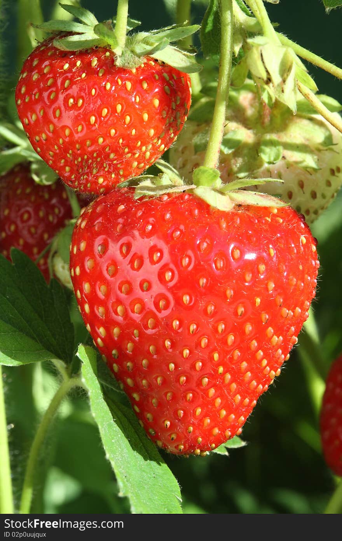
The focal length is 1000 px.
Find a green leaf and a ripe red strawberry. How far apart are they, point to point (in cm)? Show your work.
Green leaf: pixel (129, 450), depth ≈ 14.6 cm
Ripe red strawberry: pixel (191, 306), depth ≈ 14.6 cm
Offset in the image plane ≈ 2.3 cm
Depth offset = 14.6 - 14.6 = 0.0 cm
Distance = √(offset in the image plane² + depth offset²) = √(2.3² + 0.0²) = 2.3 cm
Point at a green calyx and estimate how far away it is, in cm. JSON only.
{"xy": [202, 187], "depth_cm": 14.9}
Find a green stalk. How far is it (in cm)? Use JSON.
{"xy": [40, 441], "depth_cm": 17.4}
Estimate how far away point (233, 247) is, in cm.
14.7
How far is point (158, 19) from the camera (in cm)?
23.1
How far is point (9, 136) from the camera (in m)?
0.189
